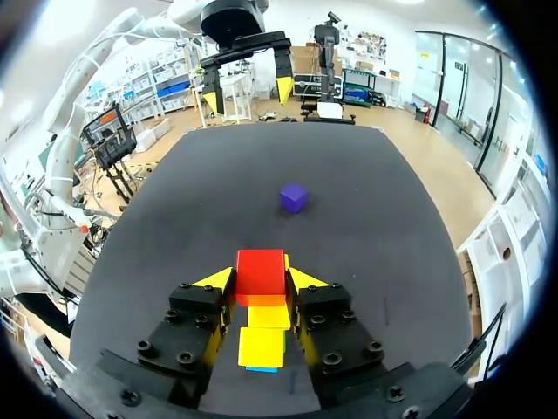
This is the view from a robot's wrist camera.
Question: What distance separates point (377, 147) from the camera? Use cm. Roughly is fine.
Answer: 42 cm.

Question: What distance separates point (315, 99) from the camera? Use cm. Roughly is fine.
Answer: 306 cm.

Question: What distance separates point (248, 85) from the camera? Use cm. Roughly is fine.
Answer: 274 cm.

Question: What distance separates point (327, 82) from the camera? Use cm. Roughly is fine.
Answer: 187 cm.

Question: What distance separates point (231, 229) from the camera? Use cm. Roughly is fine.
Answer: 28 cm.

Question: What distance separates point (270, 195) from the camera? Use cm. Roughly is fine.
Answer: 32 cm.

